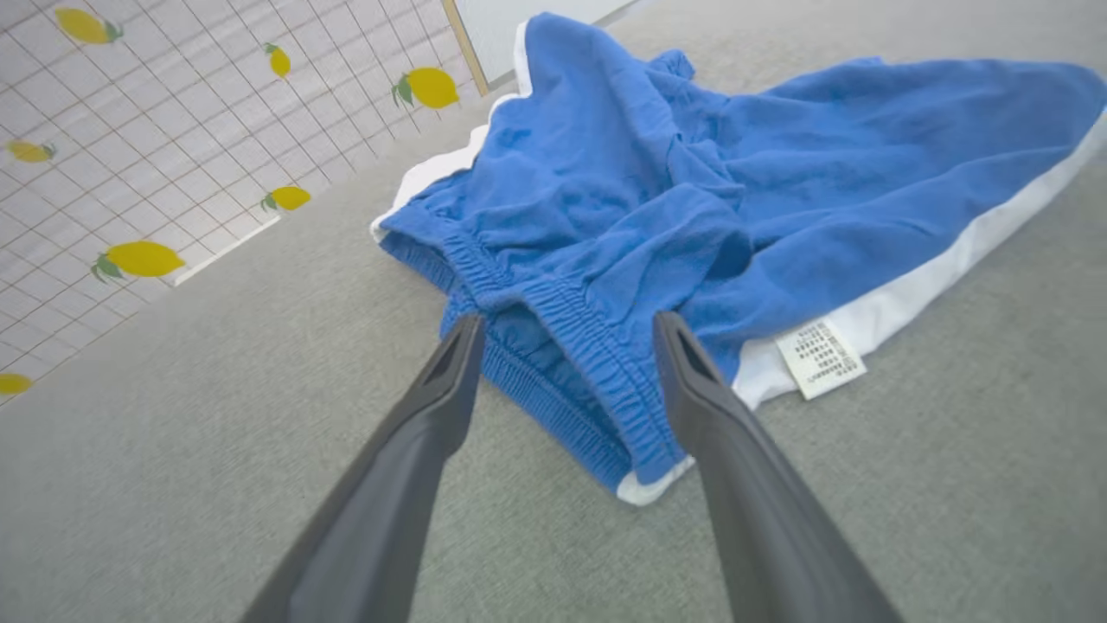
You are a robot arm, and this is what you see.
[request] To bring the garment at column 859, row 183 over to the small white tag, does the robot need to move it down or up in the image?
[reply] down
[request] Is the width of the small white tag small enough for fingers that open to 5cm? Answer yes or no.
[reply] yes
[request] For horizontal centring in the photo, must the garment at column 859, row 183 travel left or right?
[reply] left
